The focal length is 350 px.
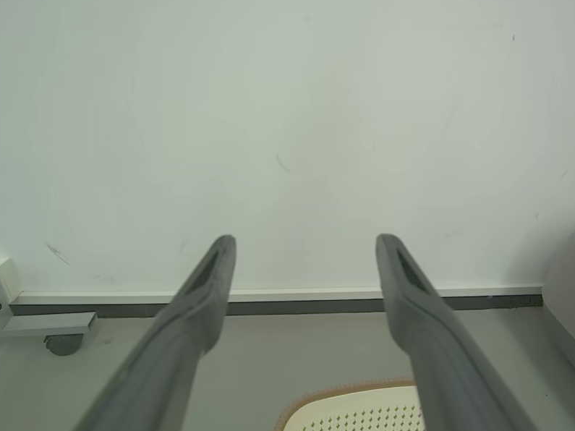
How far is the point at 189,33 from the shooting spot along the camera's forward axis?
0.554 m

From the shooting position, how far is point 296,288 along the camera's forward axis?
0.740m

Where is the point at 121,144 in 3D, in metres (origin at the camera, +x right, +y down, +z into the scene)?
(-0.282, -0.119, 0.613)

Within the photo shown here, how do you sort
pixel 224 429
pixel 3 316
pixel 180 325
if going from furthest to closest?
pixel 3 316, pixel 224 429, pixel 180 325

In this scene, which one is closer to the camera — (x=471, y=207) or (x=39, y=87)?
(x=39, y=87)

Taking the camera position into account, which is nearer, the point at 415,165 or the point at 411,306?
the point at 411,306

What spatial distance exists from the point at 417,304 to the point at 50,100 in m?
0.681

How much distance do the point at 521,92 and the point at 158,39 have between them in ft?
1.995

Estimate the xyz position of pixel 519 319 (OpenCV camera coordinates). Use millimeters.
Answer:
(522, 233, 742)

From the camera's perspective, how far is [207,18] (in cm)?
54.6

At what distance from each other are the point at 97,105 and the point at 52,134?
96 mm

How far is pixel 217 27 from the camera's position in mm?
551

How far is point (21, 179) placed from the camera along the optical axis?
0.628 m

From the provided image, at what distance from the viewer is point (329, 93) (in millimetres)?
592

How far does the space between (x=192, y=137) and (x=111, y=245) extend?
10.62 inches

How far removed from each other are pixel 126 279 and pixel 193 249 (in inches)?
6.20

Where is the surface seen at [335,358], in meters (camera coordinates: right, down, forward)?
(0.094, 0.280, 0.664)

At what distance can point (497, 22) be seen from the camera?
0.554 m

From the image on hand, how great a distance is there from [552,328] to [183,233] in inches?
29.09

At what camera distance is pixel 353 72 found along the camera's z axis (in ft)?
1.904

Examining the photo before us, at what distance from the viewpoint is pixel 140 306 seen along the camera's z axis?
2.401 feet

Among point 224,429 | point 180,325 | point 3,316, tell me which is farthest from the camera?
point 3,316
